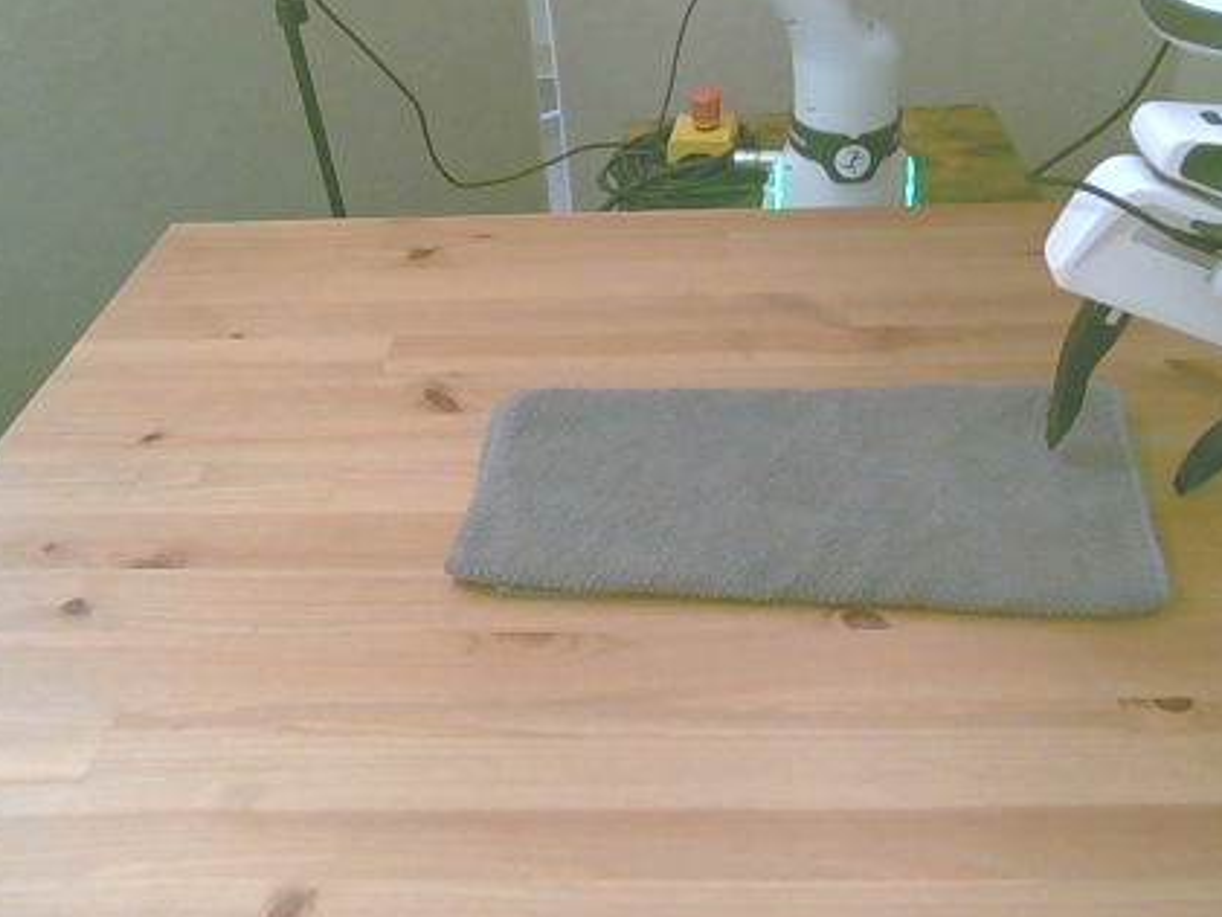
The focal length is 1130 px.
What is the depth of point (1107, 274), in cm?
60.3
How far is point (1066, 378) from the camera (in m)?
0.646
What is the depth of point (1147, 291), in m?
0.604
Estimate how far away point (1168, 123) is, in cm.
57.4
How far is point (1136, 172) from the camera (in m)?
0.575
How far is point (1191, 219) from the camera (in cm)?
58.3
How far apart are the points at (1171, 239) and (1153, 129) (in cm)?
6.1
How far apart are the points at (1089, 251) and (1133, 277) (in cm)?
2.8
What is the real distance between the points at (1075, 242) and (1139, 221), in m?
0.034
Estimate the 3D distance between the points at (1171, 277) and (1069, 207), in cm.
6.4
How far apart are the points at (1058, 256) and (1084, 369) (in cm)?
7.6
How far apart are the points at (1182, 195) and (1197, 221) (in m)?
0.022
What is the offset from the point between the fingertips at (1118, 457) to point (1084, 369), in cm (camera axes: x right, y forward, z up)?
-3.3, -3.4, 5.4
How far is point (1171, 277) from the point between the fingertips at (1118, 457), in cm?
12.7
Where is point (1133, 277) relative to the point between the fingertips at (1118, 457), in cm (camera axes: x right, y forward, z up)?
-1.9, -6.8, 10.5
